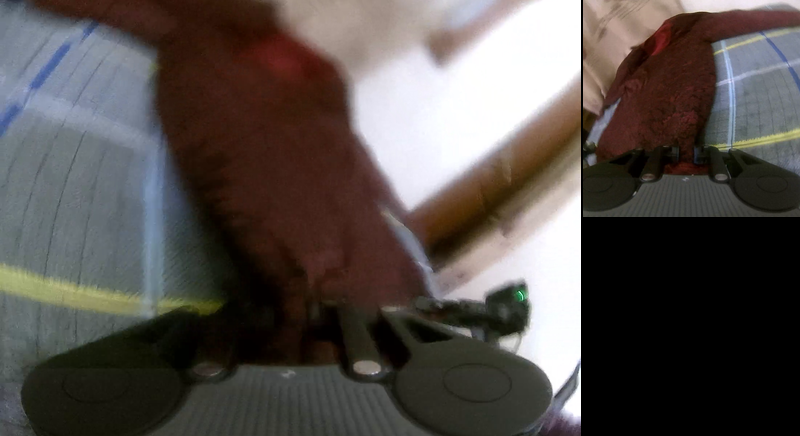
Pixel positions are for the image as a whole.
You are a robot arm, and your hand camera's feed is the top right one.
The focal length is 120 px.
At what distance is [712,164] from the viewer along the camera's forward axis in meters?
0.069

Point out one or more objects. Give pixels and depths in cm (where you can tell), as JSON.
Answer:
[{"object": "dark red knitted sweater", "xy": [668, 87]}, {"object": "cream patterned curtain", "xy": [595, 41], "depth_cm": 46.7}, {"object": "grey checked bedsheet", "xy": [770, 93], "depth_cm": 14.8}]

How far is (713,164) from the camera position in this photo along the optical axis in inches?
2.69

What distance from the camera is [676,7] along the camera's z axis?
348 millimetres

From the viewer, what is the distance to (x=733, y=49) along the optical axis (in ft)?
0.831

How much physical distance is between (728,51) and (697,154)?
251 mm

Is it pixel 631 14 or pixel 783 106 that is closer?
pixel 783 106

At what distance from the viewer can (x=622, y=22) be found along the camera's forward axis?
0.361 meters

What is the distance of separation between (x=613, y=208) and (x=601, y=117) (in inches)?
30.48

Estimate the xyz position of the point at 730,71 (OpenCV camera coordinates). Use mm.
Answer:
(72, -69, 219)

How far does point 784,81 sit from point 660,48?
0.447 m

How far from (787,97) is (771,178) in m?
0.129

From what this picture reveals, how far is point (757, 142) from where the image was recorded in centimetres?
12.4

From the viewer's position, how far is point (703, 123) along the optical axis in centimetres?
17.9

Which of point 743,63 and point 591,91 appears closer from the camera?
point 743,63

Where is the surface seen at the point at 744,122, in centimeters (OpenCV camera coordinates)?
(6.8, 1.8, 14.8)

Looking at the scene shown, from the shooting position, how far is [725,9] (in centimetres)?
33.7

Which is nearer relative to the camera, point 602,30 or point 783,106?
point 783,106
